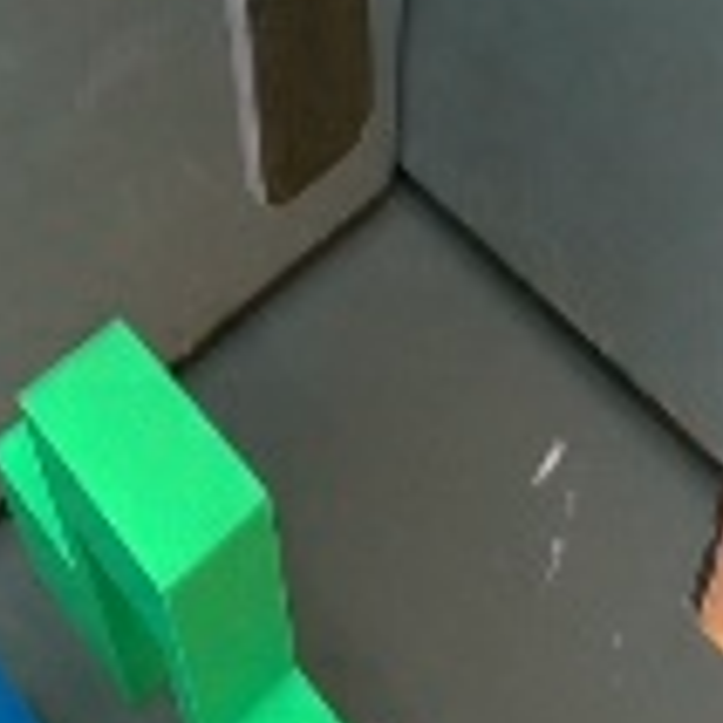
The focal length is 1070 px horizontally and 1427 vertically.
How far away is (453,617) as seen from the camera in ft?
1.12

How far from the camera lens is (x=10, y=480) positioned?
0.32 metres

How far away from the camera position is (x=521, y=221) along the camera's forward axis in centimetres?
41.8

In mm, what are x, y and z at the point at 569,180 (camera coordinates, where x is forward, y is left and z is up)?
(406, -78, 50)

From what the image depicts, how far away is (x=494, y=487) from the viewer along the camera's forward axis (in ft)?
1.21

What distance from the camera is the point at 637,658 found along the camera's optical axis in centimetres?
32.9

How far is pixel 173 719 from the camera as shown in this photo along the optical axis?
1.071 ft

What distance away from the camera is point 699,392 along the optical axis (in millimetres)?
370

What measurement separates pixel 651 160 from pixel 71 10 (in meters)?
0.21

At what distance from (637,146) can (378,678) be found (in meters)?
0.17

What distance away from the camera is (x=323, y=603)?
0.35 m

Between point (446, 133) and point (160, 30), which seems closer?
point (160, 30)

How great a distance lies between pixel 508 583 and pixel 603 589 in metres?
0.03

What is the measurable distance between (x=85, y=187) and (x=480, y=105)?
0.501 feet

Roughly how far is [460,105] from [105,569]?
0.23m

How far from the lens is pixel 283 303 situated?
1.390 ft

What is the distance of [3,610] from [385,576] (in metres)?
0.12

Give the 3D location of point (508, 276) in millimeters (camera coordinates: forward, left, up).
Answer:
(425, -58, 24)

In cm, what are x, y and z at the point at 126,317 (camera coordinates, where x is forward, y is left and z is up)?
(39.5, 8.4, 1.1)
